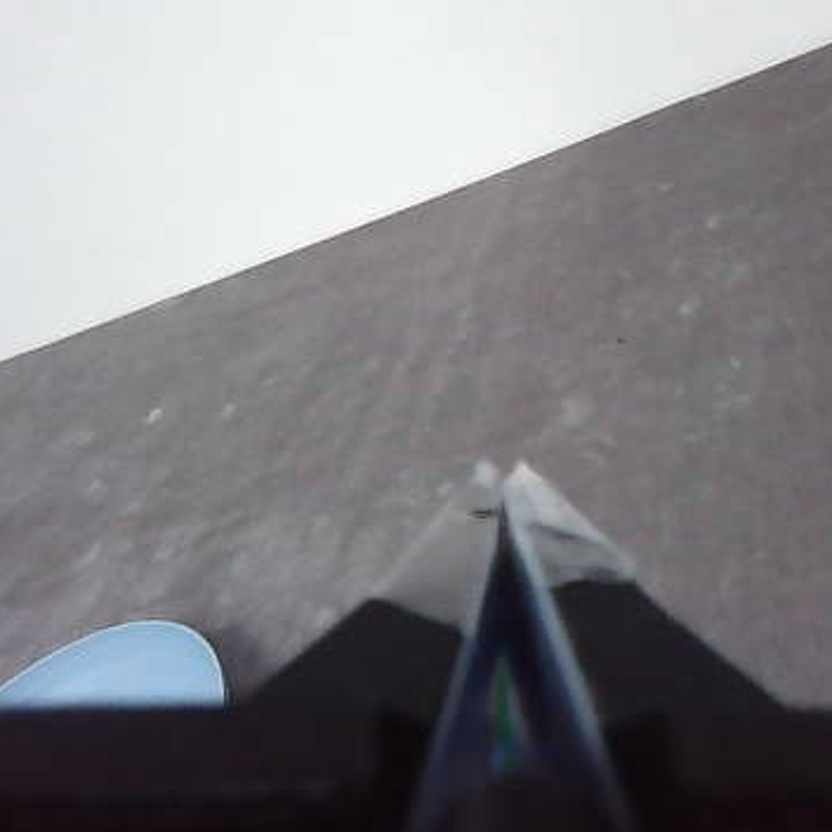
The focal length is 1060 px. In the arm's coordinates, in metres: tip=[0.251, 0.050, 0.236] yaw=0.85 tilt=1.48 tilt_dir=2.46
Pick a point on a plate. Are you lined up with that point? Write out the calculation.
Plate: pixel (111, 670)
Spot straight below the gripper: below the picture
Offset right in the picture ≈ -0.288 m
Offset up in the picture ≈ 0.266 m
Picture right, in the arm's axes = (cos(yaw), sin(yaw)) = (cos(0.85), sin(0.85)) = (0.660, 0.751)
Picture up, in the arm's axes = (-sin(yaw), cos(yaw)) = (-0.751, 0.660)
Move = offset right * picture right + offset up * picture up = -0.288 * (0.660, 0.751) + 0.266 * (-0.751, 0.660) = (-0.390, -0.041) m
Goal = tip + move = (0.251, 0.050) + (-0.390, -0.041) = (-0.139, 0.009) m
Length of the move = sqrt((-0.390)^2 + (-0.041)^2) = 0.392 m
Lined up (within 0.02 m)? 0.392 >= 0.02, so no
